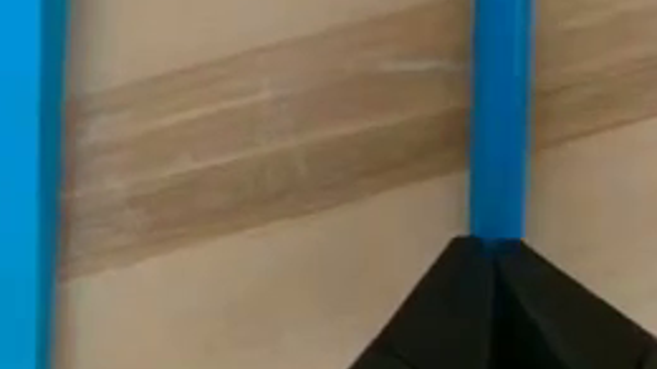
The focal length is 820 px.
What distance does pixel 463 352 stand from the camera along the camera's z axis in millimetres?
72

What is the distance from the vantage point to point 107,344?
124 millimetres

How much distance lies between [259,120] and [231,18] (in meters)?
0.01

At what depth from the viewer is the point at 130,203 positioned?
0.391 feet

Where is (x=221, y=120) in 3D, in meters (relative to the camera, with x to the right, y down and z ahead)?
(-0.015, -0.009, 0.115)

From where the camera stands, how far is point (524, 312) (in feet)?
0.27

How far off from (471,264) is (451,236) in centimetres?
2.0

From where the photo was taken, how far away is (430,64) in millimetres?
110

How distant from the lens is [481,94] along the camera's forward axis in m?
0.11

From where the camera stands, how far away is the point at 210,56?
113mm

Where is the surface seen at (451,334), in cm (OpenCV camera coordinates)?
(1.1, 1.4, 7.6)

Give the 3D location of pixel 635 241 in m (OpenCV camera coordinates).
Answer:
(0.043, 0.008, 0.112)

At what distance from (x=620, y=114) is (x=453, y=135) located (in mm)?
23

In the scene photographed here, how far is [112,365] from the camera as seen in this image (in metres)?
0.12

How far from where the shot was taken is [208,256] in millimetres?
120
